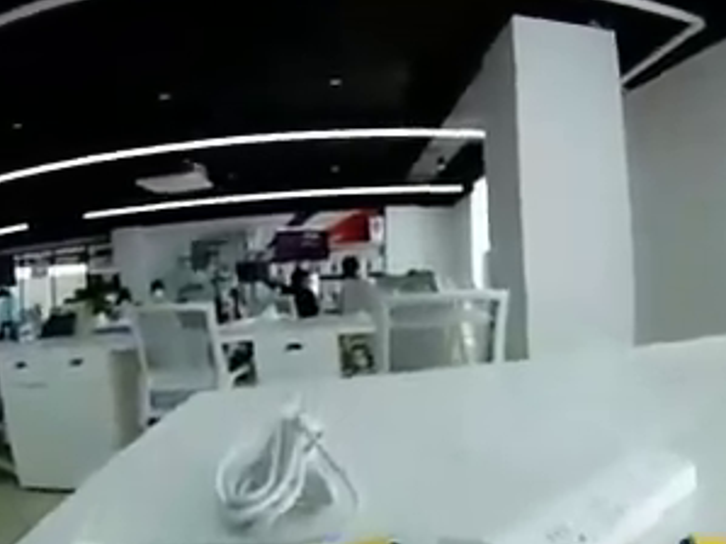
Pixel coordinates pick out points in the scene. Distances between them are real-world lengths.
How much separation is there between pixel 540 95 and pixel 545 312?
1.167 metres

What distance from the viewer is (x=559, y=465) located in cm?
40.0

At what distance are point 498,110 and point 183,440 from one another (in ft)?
8.647

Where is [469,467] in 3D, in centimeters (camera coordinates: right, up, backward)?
(8.9, -17.4, -42.4)

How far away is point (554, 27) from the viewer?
2527 millimetres

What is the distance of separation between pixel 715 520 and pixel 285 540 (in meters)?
0.300

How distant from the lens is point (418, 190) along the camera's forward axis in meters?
4.880

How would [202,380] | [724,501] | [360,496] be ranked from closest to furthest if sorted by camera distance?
[724,501] < [360,496] < [202,380]

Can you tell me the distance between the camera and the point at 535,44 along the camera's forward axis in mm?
2525

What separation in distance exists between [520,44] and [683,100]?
1.075 meters

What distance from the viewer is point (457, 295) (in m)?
1.670

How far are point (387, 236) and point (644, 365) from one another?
3.977 meters

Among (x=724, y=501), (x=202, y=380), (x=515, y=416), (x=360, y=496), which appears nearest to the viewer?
(x=724, y=501)

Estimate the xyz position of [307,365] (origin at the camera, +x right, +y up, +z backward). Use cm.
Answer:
(-27.0, -42.2, -233.9)

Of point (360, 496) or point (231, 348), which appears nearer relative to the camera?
point (360, 496)

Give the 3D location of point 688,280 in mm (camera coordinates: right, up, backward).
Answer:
(1879, -36, -2541)

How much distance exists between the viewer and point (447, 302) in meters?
1.681

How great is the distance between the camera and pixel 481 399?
2.134 feet

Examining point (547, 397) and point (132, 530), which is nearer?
point (132, 530)

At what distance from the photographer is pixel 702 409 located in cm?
47.2

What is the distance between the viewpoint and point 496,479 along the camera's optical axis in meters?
0.390

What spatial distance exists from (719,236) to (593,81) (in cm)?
113.4

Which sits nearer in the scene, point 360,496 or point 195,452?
point 360,496
